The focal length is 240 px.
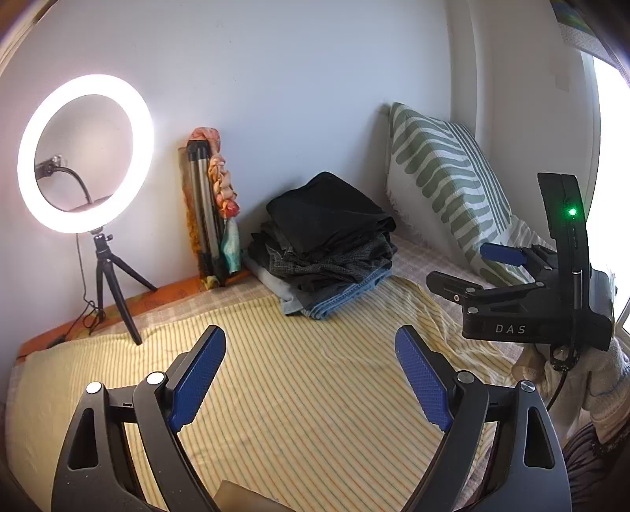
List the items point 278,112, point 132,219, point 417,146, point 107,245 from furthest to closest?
1. point 417,146
2. point 278,112
3. point 132,219
4. point 107,245

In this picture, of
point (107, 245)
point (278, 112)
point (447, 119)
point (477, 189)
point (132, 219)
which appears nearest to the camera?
point (107, 245)

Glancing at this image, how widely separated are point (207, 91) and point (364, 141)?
0.467m

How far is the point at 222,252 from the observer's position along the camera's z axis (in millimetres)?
464

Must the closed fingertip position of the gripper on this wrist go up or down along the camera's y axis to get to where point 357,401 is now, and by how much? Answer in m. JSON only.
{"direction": "down", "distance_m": 0.148}

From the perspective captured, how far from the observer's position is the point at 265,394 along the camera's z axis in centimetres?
28.5

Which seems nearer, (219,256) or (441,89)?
(219,256)

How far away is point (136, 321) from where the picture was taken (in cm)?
37.9

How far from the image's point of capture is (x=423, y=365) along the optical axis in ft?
0.269

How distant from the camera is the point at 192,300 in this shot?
0.444 m

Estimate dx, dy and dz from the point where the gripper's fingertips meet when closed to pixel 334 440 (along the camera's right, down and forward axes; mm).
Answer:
(28, 177, 98)

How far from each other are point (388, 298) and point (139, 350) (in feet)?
1.550

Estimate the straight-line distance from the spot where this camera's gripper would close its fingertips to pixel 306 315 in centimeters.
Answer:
27.9

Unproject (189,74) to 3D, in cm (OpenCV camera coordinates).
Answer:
(-23.4, -36.0, 32.1)

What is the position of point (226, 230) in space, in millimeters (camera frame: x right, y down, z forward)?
(-166, -59, 459)

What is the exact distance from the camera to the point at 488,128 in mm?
856

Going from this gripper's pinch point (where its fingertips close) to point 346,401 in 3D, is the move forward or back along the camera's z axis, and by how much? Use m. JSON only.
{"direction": "forward", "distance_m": 0.144}

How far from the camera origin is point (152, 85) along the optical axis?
289 mm

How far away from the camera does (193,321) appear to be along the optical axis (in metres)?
0.391

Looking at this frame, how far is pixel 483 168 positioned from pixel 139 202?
1135 mm

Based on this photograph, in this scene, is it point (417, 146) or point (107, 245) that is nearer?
point (107, 245)

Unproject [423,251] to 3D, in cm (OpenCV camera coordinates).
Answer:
(31.2, -2.7, 62.6)

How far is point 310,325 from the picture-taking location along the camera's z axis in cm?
40.0

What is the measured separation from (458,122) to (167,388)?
127.5cm

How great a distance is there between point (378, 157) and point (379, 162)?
0.059 ft

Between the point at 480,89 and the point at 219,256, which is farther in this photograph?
the point at 480,89

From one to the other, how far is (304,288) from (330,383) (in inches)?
5.78
